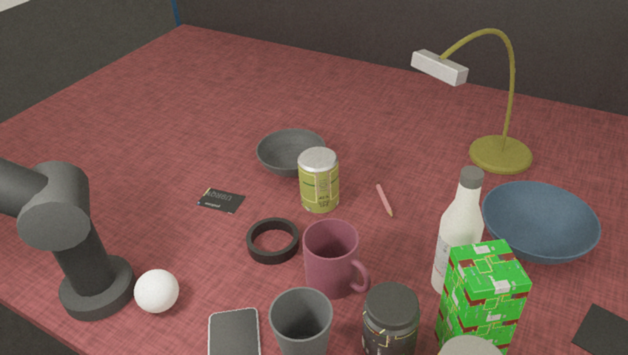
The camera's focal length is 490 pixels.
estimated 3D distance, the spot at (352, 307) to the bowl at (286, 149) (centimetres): 43
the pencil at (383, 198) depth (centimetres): 95
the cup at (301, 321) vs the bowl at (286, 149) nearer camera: cup
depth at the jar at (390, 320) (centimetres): 61
